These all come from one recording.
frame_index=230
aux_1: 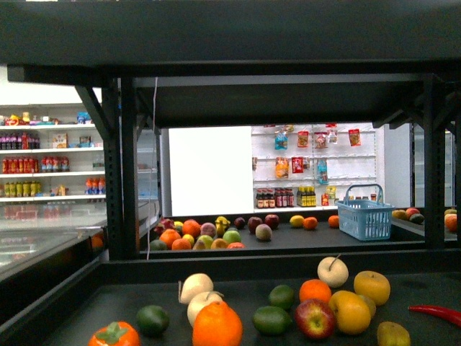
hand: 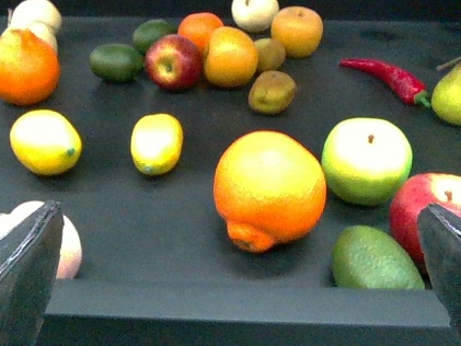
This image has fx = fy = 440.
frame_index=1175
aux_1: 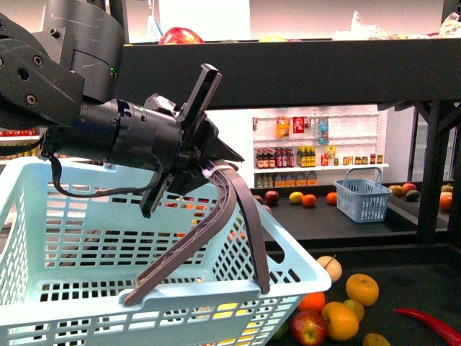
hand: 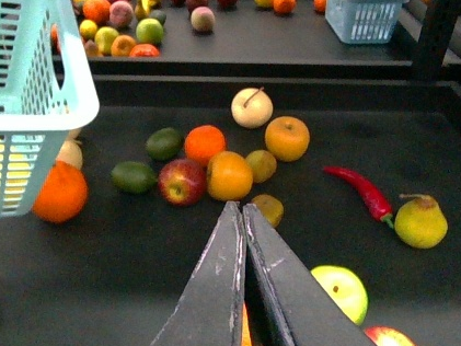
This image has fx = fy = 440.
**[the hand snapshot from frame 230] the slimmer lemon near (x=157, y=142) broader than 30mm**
Yes

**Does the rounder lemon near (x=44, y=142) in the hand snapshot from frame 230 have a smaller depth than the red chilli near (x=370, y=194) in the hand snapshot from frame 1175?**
Yes

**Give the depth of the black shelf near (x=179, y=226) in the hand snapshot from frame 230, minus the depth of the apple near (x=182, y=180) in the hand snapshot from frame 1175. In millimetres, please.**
-301mm

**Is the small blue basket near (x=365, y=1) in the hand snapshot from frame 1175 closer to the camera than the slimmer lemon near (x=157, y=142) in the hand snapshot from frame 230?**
No

